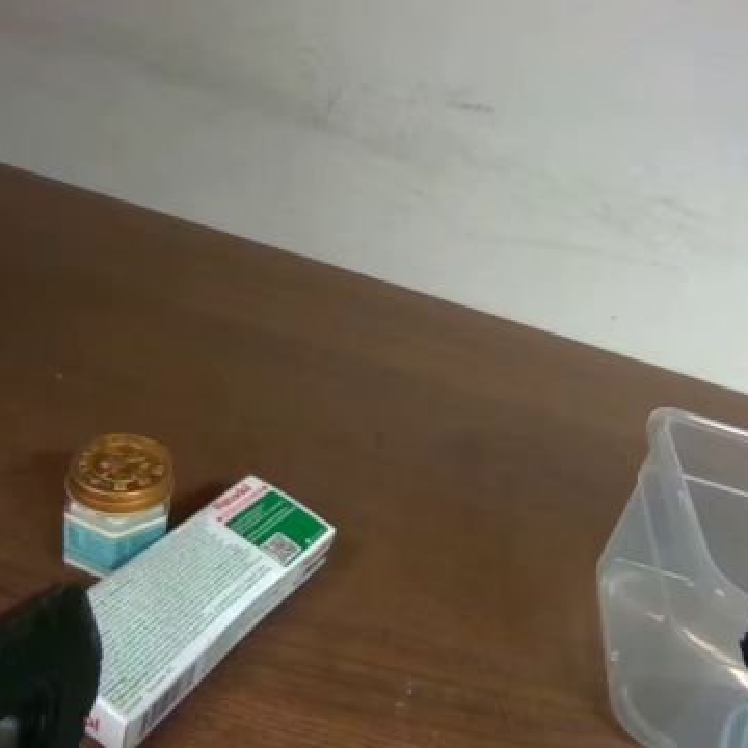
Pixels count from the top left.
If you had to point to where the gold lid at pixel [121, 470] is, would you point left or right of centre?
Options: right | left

left

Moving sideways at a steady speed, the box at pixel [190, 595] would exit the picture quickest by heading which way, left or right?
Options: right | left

left

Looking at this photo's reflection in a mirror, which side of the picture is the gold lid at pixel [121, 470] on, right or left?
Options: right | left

right

